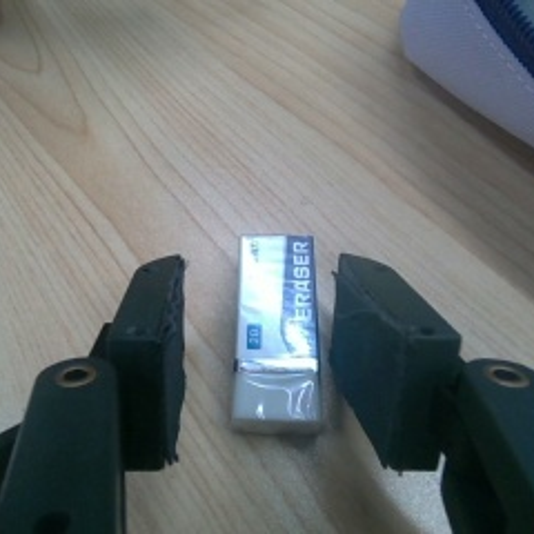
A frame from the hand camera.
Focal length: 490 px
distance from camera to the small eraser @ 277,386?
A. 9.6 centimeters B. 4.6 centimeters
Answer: A. 9.6 centimeters
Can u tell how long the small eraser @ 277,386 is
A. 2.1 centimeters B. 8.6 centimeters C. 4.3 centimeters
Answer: C. 4.3 centimeters
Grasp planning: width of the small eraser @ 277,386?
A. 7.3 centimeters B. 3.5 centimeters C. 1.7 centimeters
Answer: C. 1.7 centimeters
